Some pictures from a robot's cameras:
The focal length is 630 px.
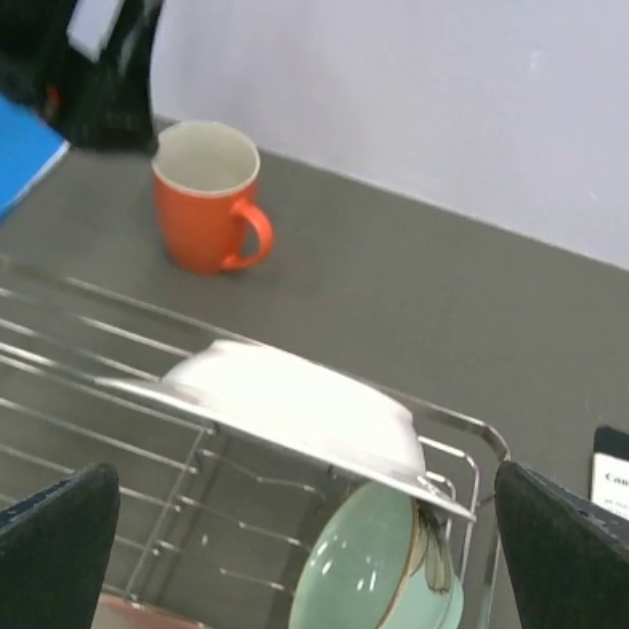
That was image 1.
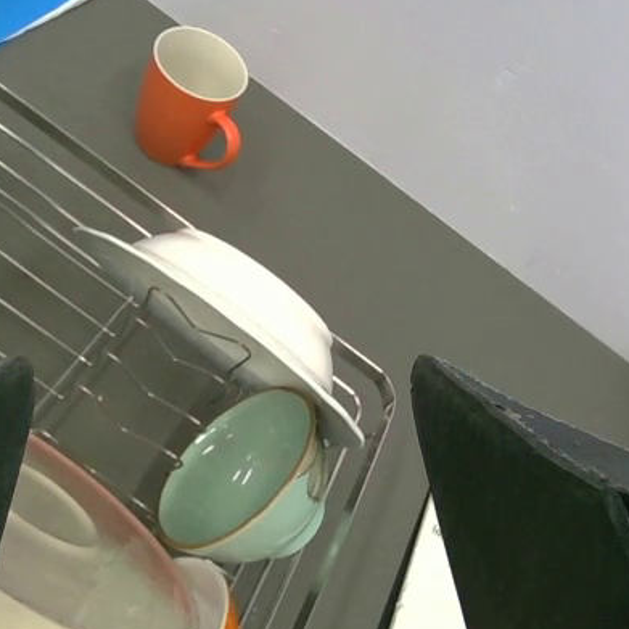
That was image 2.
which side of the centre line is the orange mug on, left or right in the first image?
left
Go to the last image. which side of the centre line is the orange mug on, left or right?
left
